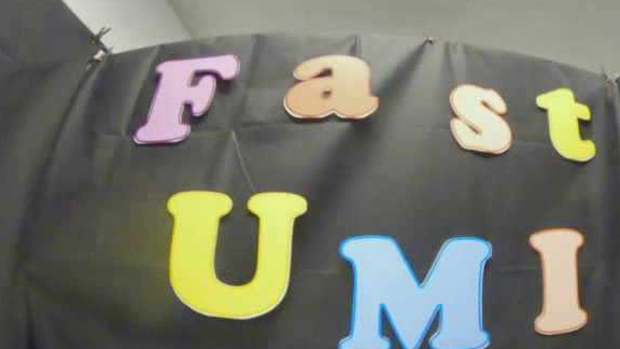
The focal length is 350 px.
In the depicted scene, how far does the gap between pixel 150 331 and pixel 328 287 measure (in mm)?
461

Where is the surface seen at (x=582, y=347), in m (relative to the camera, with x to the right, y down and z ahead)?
(0.688, 0.474, 0.558)

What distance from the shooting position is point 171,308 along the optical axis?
71.1 cm

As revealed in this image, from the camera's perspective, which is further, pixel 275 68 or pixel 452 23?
pixel 452 23

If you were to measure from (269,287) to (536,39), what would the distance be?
96.61 inches

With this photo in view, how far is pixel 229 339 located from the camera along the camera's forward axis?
2.239ft

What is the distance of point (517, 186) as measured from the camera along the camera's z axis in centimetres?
76.7

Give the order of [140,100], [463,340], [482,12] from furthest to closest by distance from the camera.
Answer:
[482,12], [140,100], [463,340]

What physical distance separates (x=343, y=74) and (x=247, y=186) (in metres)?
0.455

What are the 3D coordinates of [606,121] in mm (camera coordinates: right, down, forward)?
(965, -269, 830)

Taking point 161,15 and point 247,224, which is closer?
point 247,224

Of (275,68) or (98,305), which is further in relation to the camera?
(275,68)

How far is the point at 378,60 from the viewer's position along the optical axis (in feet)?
3.265

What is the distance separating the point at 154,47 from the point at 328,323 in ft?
3.989

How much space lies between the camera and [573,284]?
2.072ft

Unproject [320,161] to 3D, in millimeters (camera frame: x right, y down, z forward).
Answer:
(24, -38, 848)

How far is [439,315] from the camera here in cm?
66.9

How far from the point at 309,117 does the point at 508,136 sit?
54.5 centimetres

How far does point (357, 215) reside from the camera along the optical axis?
2.558 feet

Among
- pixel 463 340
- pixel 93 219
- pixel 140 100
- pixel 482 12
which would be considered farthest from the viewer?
pixel 482 12

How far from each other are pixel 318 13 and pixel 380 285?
2264 millimetres

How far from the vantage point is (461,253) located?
710 millimetres

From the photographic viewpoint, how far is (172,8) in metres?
2.352
